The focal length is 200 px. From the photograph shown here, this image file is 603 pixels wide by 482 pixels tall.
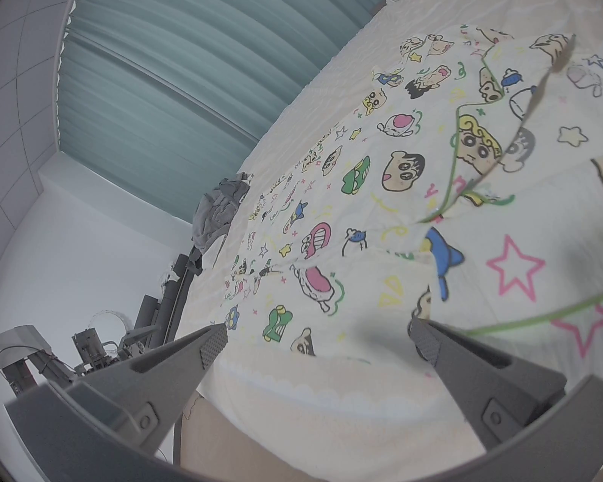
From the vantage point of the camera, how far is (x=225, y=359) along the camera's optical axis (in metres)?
0.300

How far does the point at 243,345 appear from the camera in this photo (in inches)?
10.48

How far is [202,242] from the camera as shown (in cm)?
70.2

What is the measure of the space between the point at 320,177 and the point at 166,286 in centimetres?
253.4

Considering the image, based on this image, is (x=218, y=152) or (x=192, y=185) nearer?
(x=218, y=152)

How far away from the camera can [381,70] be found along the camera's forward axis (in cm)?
23.6

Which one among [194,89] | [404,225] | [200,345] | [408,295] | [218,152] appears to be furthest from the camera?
[218,152]

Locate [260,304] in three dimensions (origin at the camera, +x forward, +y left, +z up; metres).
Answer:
(0.249, 0.053, -0.083)

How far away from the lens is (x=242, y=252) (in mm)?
435

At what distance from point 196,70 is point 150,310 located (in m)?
2.393

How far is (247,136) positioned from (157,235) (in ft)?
5.684

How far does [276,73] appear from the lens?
1120 mm

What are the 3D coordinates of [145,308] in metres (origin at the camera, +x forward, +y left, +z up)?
(1.832, 1.762, -0.783)

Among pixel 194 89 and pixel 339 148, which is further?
pixel 194 89

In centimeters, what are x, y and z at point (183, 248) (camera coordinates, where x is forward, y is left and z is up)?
(238.3, 155.2, -11.2)

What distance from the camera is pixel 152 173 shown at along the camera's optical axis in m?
1.816

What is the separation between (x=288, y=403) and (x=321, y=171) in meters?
0.294

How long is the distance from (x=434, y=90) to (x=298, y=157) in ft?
1.008

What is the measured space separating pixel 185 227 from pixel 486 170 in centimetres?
292.8

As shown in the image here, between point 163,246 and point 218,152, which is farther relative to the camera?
point 163,246

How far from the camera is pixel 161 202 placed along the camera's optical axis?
2.180m

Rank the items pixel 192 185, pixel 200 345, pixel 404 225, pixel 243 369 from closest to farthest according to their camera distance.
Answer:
pixel 200 345 → pixel 404 225 → pixel 243 369 → pixel 192 185

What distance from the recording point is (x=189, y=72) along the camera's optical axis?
107.2 centimetres
